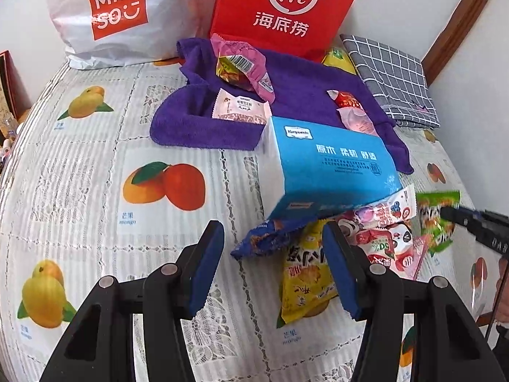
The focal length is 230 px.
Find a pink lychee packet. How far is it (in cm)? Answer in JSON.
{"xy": [241, 55], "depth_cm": 25.3}
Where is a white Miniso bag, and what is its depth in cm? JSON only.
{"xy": [109, 22], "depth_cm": 20.2}
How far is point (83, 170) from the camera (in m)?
0.170
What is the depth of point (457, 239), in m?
0.294
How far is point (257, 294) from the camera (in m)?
0.168
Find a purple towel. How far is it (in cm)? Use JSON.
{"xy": [182, 121], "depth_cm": 20.9}
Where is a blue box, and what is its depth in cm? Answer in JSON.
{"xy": [314, 169], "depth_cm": 19.1}
